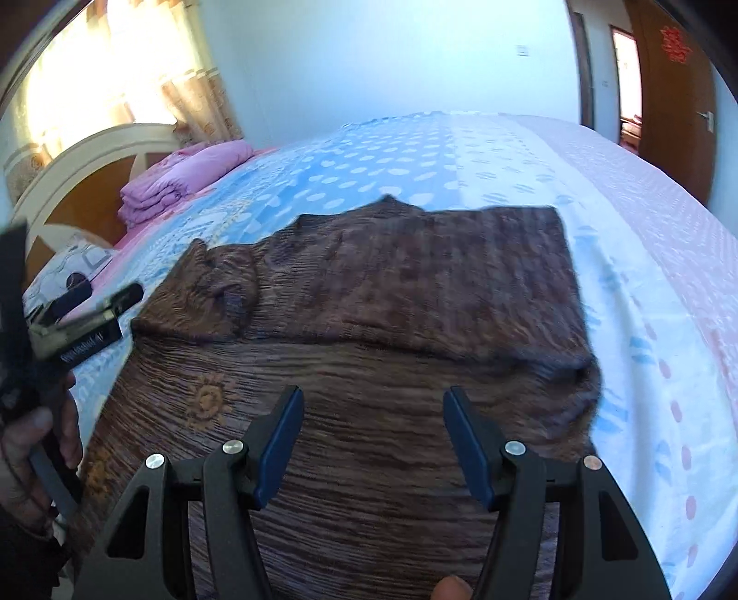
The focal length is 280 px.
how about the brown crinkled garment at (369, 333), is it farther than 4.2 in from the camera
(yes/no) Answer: Yes
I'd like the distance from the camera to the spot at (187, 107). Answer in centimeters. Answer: 95.9 cm
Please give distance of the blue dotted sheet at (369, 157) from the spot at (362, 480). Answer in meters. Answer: 0.569 m
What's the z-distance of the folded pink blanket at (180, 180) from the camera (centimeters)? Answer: 75.6 cm
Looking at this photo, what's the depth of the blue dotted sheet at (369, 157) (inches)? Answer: 20.4 in
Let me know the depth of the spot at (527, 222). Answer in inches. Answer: 8.2 in
